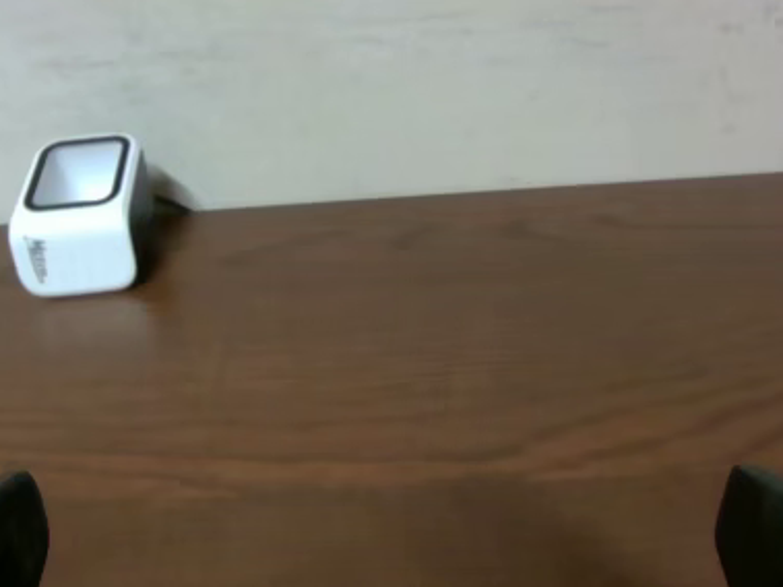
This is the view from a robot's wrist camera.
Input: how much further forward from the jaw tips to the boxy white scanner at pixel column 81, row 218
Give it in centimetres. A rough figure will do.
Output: 39 centimetres
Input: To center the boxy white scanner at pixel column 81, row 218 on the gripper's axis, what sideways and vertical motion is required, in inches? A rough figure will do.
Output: 8 inches to the left and 3 inches down
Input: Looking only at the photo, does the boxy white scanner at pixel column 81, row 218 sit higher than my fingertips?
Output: yes
